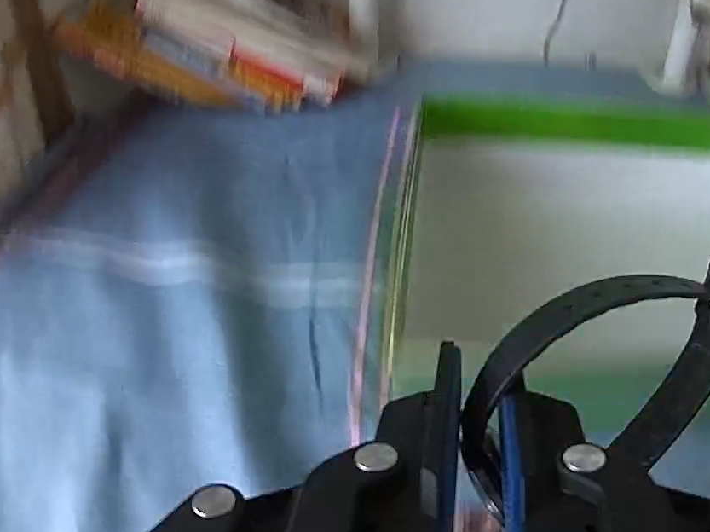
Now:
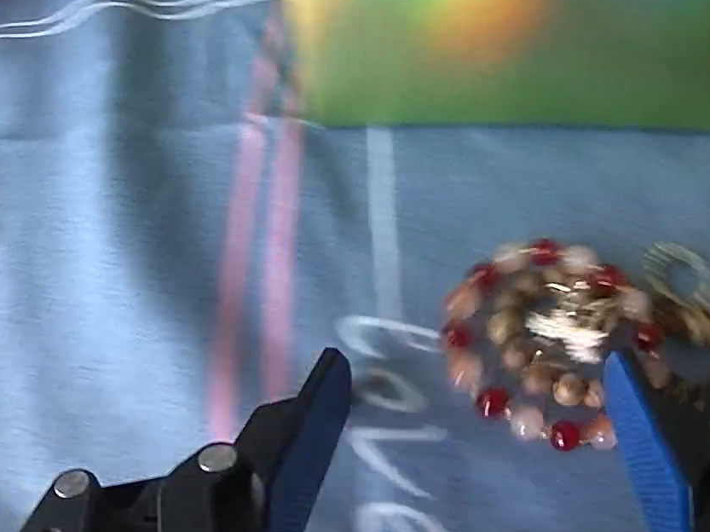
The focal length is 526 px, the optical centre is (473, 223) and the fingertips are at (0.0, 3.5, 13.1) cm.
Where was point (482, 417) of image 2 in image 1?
out of view
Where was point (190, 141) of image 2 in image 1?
[308, 436]
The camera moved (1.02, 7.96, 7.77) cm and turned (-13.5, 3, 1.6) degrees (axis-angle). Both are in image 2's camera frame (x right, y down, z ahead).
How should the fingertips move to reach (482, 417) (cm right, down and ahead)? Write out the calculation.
In image 1: out of view, so can't triangulate
Depth ≈ 12.5 cm
Right of the camera ≈ 0.2 cm
Down from the camera ≈ 4.8 cm
Offset = (right, down, depth) - fingertips = (0.2, 4.8, 12.5) - (0.0, 3.5, 13.1) = (0.2, 1.3, -0.6) cm
Between the fingers? maybe
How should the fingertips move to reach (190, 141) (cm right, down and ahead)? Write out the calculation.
In image 1: (308, 436)
Lens distortion: too large to triangulate
Depth ≈ 16.9 cm
Right of the camera ≈ -10.3 cm
Down from the camera ≈ -3.0 cm
Offset = (right, down, depth) - fingertips = (-10.3, -3.0, 16.9) - (0.0, 3.5, 13.1) = (-10.3, -6.5, 3.8) cm
Between the fingers? no
